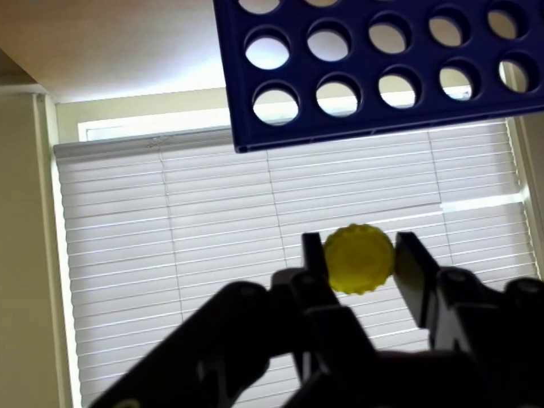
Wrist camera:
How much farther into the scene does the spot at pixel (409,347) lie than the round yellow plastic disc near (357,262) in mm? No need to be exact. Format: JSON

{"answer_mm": 585}

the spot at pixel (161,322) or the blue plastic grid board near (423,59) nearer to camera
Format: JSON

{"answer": "blue plastic grid board near (423,59)"}

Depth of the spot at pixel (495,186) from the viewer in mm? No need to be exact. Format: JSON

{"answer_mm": 808}

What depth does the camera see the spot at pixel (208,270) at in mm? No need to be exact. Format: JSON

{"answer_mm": 732}

